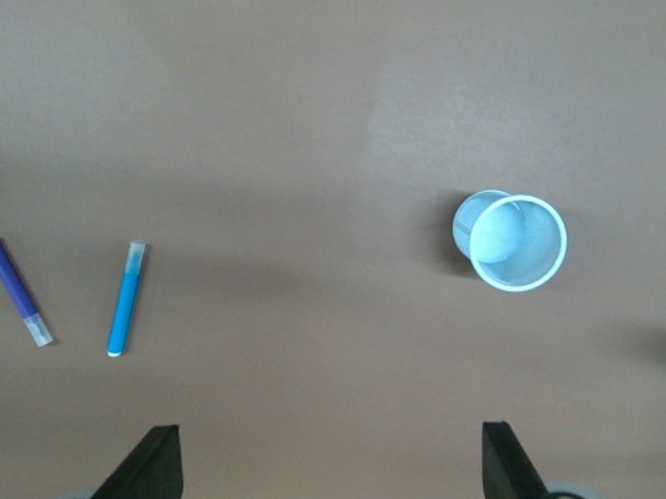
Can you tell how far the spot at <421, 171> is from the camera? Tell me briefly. 21.4 inches from the camera.
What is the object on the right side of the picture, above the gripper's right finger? A light blue mesh pen cup
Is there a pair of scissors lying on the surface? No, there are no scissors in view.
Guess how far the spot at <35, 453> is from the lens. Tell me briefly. The depth is 24.6 inches.
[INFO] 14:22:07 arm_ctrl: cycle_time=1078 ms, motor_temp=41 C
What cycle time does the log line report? 1078 ms
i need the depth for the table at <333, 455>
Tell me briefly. Estimated at 23.9 inches.
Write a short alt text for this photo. Two markers and an empty light blue mesh cup sit on a plain greyish-brown surface, with dark gripper fingers at the bottom edge.
